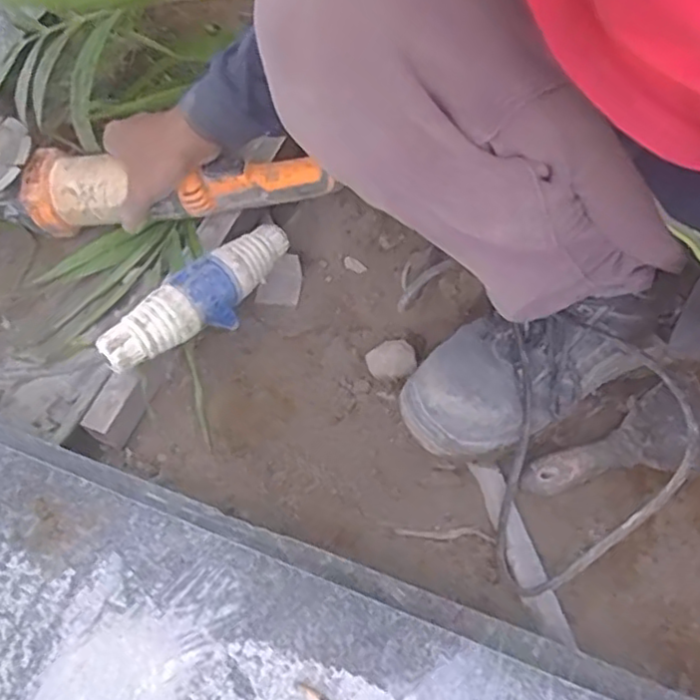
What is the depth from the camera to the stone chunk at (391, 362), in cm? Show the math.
Edge pixels: (365, 360), (416, 360)
Real span across the line of sight: about 4.8 cm
Apparent span = 416 - 365 = 51 px
Focal length: about 660 px
Distance from the camera = focal length * real span / apparent span = 660 * 4.8 / 51 = 62.1 cm
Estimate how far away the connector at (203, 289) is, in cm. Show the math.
Edge pixels: (96, 348), (289, 244)
Real span across the line of sight: about 18.8 cm
Apparent span = sqrt((289 - 96)^2 + (348 - 244)^2) = 219 px
Distance from the camera = focal length * real span / apparent span = 660 * 18.8 / 219 = 56.7 cm
